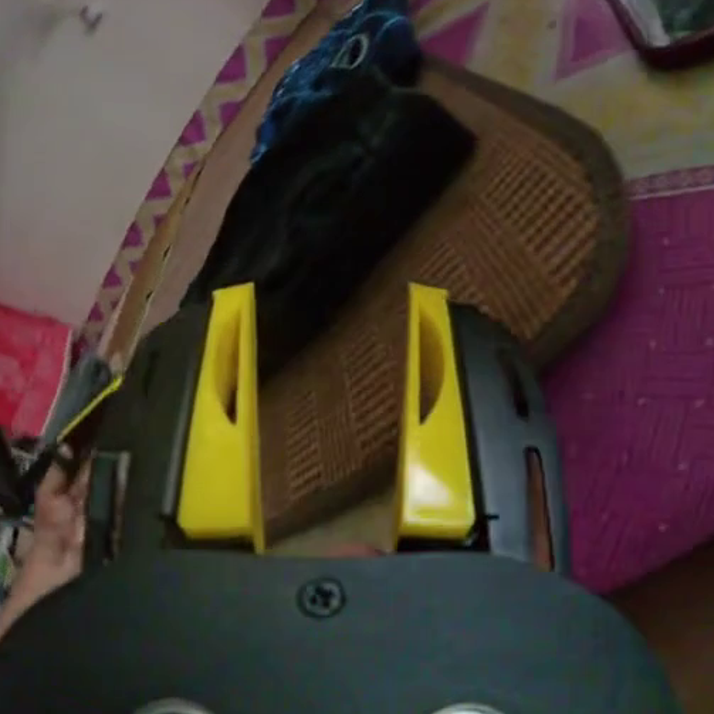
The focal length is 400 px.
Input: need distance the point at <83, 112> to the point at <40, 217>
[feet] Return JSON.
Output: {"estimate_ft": 2.8}
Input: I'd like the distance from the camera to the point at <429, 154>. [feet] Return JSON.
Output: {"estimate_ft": 0.8}
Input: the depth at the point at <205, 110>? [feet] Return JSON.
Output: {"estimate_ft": 6.0}
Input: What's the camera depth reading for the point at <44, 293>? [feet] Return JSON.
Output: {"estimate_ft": 8.4}
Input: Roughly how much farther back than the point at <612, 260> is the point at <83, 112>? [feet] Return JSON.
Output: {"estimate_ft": 4.9}
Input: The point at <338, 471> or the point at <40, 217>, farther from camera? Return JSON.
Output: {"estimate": "point at <40, 217>"}
